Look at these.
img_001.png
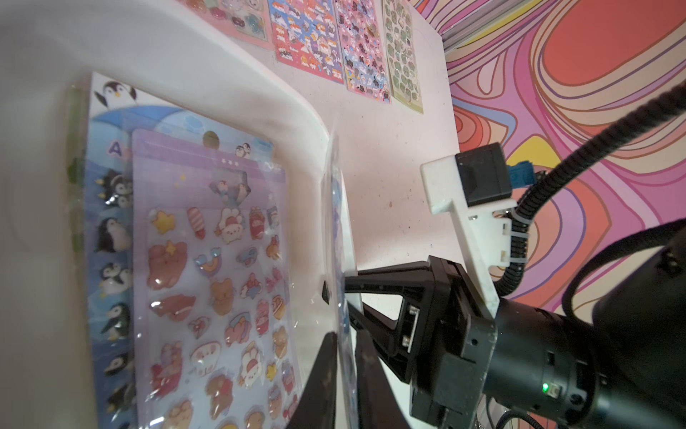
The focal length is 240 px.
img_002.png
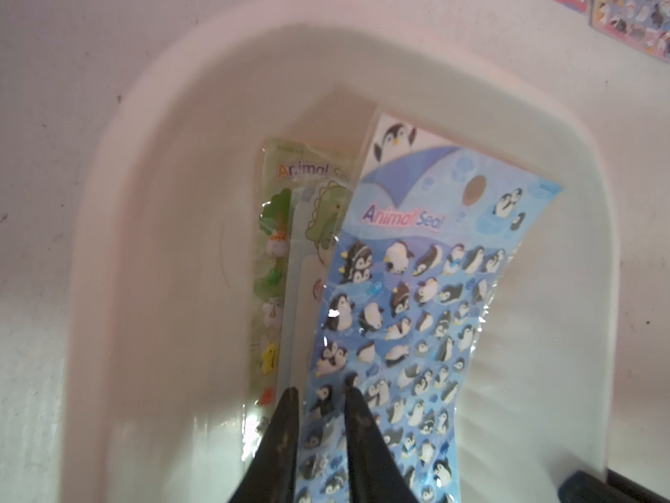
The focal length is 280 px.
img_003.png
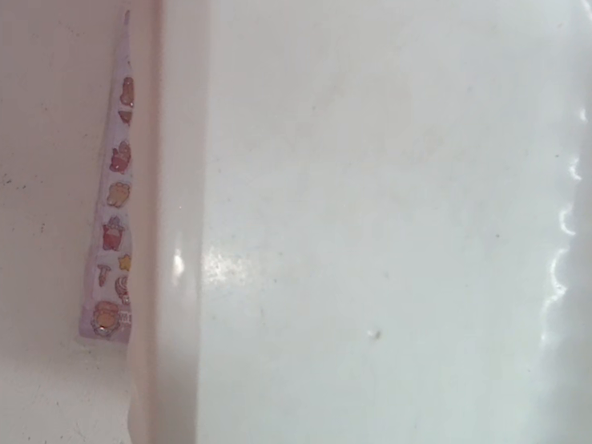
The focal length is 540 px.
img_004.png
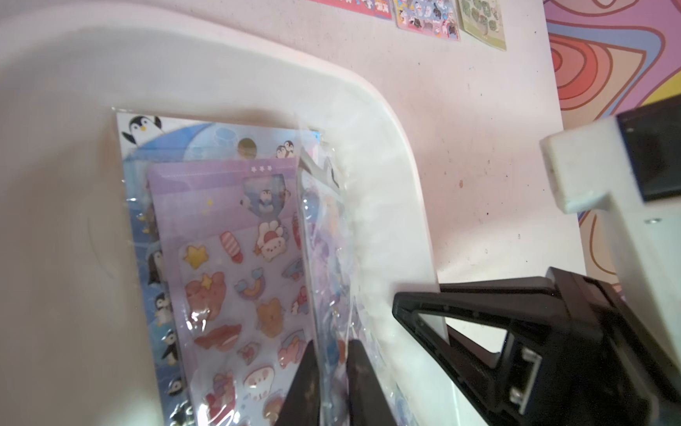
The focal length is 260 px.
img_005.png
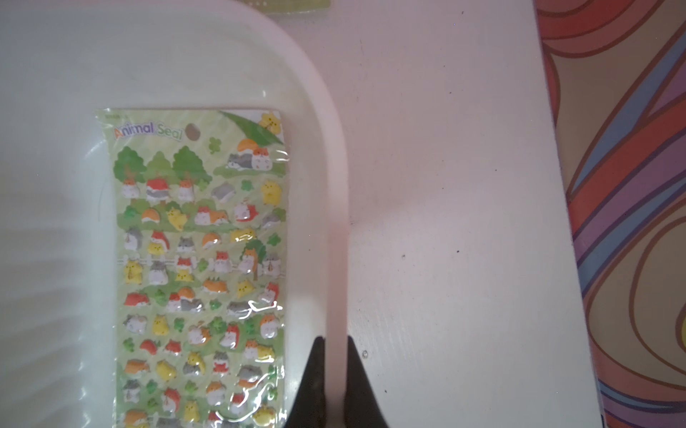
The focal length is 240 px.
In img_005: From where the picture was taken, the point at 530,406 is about 8.4 inches away.
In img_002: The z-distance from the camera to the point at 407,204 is 3.5 inches.
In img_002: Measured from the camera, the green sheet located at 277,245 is 5.1 inches away.
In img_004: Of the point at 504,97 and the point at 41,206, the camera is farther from the point at 504,97.
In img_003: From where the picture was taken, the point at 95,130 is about 11.8 inches away.
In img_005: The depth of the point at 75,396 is 5.1 inches.
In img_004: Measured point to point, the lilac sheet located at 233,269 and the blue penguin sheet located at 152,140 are 2.5 inches apart.
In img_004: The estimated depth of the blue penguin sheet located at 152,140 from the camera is 4.3 inches.
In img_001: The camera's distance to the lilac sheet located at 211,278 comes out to 5.9 inches.
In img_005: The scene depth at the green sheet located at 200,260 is 5.3 inches.
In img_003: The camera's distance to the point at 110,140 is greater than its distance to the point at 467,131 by 5.2 inches.
